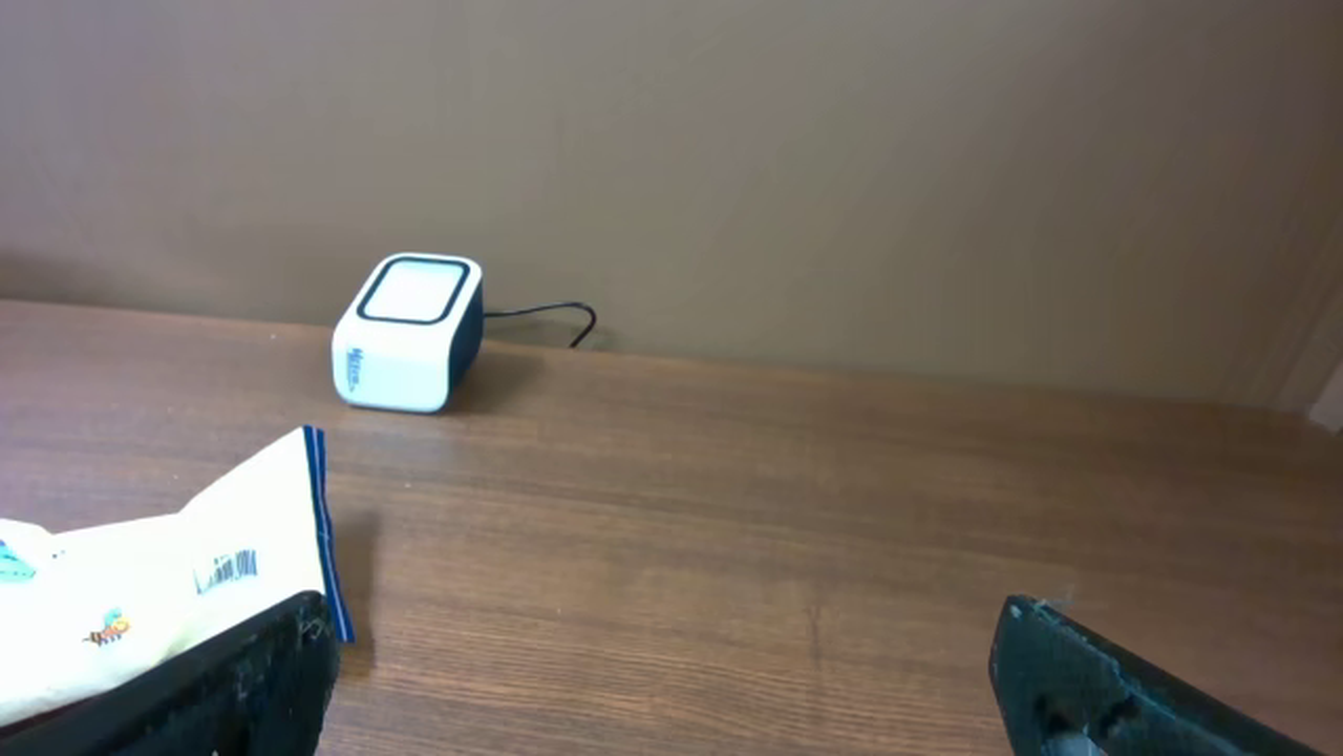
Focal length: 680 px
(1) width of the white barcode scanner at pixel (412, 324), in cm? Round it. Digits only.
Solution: 11
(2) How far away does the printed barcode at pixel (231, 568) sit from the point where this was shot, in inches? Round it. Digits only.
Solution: 12
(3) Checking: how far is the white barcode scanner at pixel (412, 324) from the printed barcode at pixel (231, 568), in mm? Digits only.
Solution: 237
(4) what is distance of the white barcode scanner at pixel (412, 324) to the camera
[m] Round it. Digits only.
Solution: 0.50
